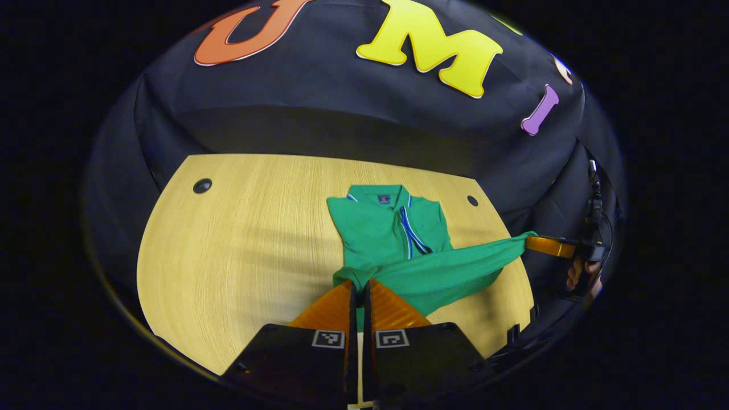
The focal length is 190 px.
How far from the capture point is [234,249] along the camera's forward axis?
0.917 feet

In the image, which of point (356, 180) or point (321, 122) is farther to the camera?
point (356, 180)

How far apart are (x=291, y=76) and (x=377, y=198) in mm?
400

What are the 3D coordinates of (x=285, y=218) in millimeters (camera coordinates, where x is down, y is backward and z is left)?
(28, -362, 164)

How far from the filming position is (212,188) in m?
0.342

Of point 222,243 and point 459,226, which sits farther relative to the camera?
point 459,226

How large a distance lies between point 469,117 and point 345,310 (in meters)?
0.561

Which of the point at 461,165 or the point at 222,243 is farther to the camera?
the point at 461,165

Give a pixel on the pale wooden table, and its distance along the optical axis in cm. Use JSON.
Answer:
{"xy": [238, 250], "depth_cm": 28.2}

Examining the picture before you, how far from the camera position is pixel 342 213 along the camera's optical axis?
0.405 meters

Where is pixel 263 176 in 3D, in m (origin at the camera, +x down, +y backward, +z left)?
(-0.091, -0.418, 0.258)

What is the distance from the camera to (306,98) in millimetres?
323

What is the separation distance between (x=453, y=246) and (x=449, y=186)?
0.281 metres

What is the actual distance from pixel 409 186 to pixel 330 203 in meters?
0.258

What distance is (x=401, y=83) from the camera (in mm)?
315

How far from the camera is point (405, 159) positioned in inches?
21.58

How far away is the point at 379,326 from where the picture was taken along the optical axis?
0.258 ft

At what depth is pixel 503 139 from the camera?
1.406 feet
